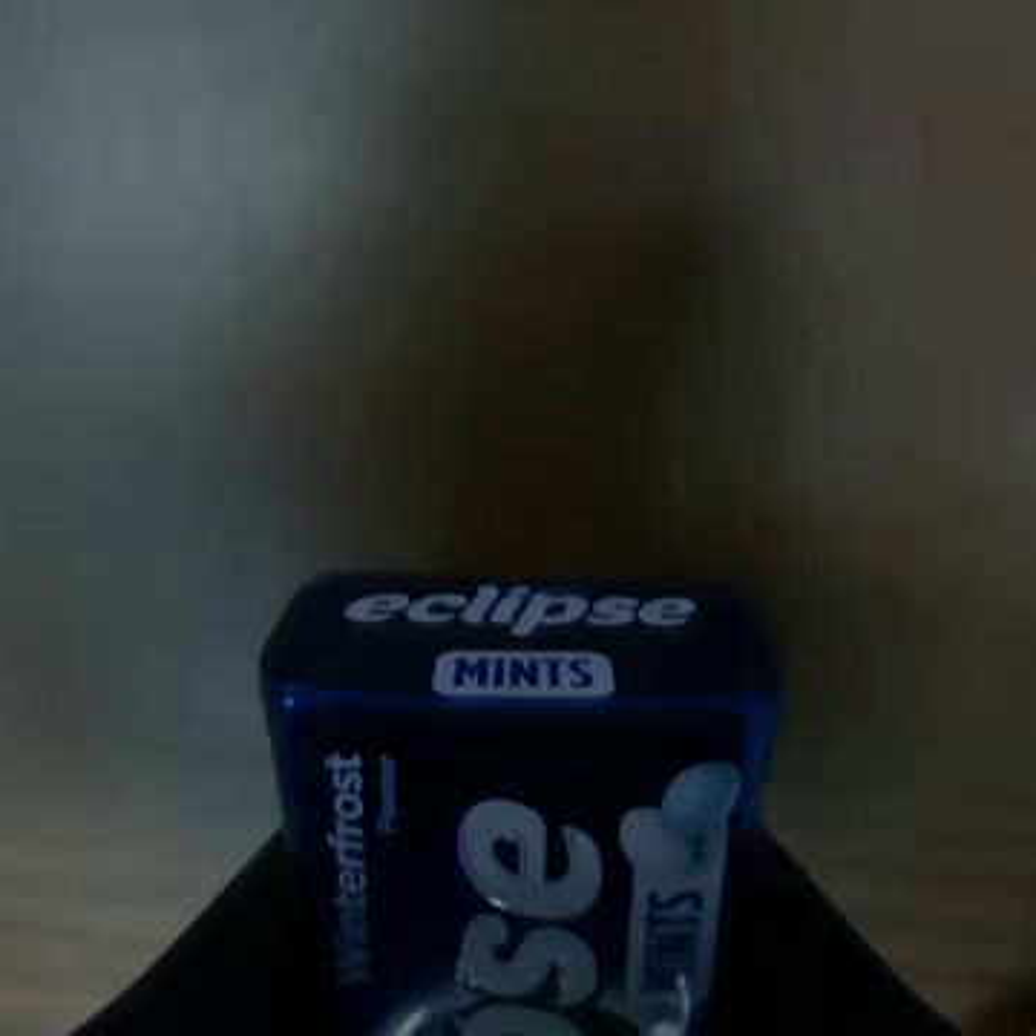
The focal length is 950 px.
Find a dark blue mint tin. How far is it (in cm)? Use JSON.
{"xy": [522, 692], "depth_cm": 6.0}
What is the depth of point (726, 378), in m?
0.111
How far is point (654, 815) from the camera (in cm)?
6.1
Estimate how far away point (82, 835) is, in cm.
12.7
